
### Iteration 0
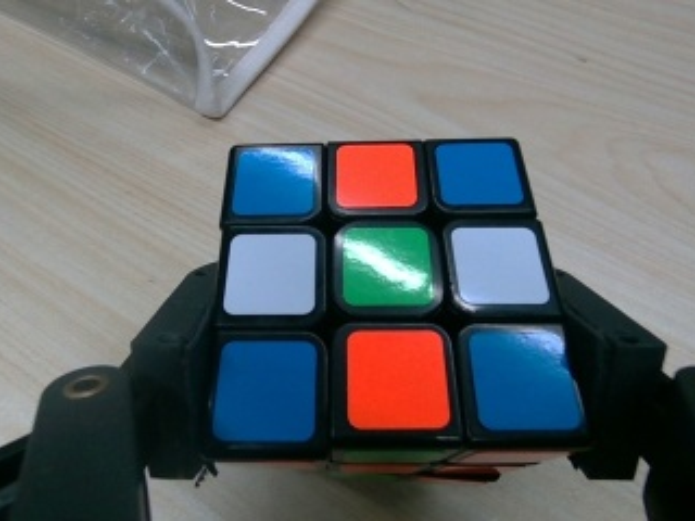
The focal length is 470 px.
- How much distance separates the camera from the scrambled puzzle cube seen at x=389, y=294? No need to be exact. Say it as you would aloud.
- seven centimetres
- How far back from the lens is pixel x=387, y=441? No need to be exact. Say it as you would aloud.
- six centimetres
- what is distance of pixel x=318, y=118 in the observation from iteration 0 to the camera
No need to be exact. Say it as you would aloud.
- nineteen centimetres

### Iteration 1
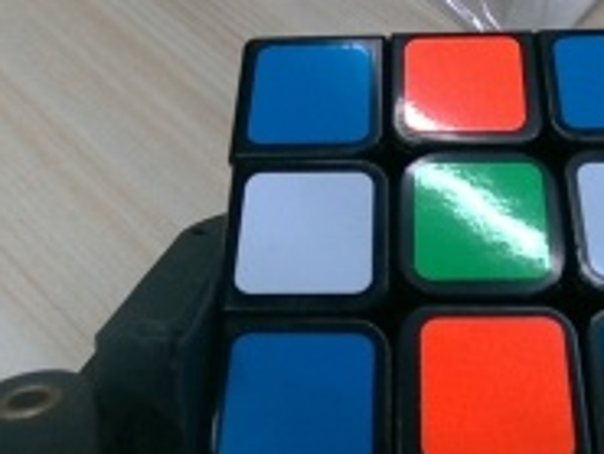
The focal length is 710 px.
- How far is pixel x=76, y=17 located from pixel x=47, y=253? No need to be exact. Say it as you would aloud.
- six centimetres
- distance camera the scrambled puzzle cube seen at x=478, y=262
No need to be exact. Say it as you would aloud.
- seven centimetres
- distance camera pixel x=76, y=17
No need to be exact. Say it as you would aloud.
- nineteen centimetres

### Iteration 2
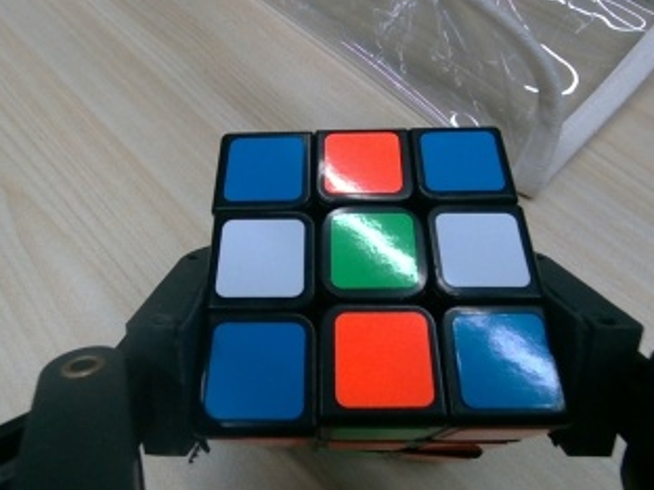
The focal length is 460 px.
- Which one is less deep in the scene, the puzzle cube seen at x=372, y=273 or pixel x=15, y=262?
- the puzzle cube seen at x=372, y=273
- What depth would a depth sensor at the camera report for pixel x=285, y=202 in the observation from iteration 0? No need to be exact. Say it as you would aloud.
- eight centimetres
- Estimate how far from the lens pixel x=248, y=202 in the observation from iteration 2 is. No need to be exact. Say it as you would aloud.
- eight centimetres
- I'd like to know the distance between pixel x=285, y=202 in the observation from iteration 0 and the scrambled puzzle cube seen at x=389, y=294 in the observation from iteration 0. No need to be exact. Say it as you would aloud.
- two centimetres
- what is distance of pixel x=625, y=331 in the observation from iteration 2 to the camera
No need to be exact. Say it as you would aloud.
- six centimetres
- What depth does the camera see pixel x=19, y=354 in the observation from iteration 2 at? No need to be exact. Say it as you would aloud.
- thirteen centimetres
